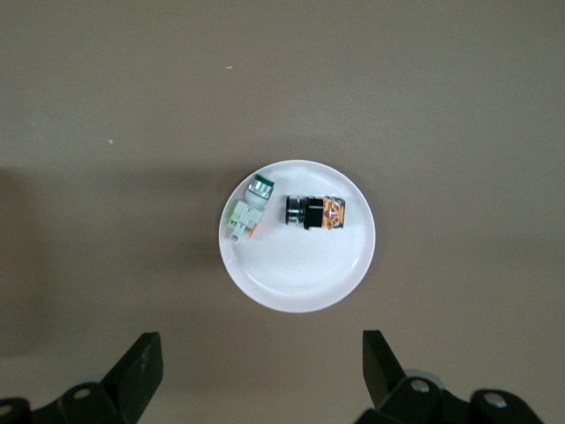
end effector to the plate @ column 291, row 268 axial (cm)	26.0
the plate @ column 291, row 268 left/right of gripper	right
